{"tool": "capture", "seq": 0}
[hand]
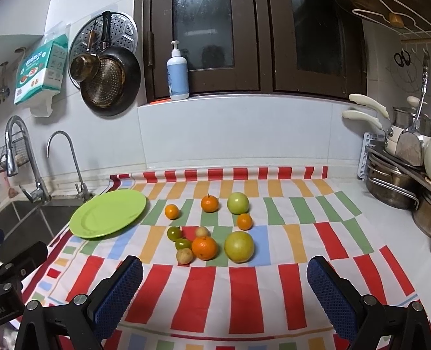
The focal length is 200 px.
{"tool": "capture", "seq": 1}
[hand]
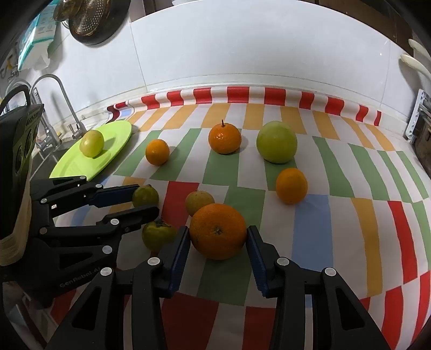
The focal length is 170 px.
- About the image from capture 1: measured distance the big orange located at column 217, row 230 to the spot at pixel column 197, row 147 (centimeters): 14.8
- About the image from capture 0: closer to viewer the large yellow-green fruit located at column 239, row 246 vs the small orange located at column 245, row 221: large yellow-green fruit
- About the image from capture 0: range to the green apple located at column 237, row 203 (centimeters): 42.0
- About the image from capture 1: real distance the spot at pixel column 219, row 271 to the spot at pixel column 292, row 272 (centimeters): 6.8
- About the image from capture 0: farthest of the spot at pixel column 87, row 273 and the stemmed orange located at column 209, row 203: stemmed orange located at column 209, row 203
